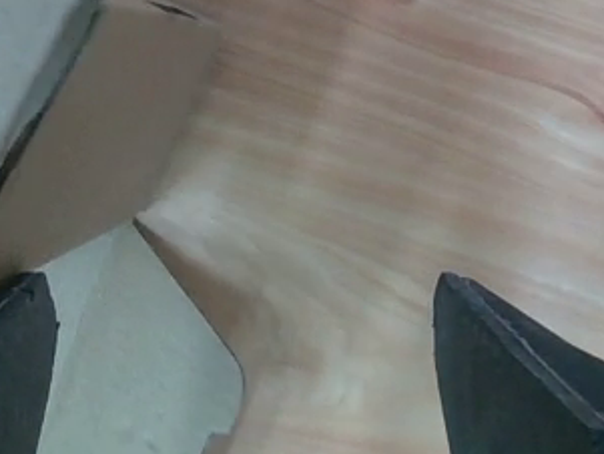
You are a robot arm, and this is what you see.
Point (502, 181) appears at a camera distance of 0.200 meters.
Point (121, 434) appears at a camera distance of 0.219 meters.
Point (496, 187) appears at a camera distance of 0.201 meters.
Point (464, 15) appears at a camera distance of 0.193 meters.
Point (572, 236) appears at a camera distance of 0.202 meters.
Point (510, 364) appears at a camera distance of 0.106 meters.
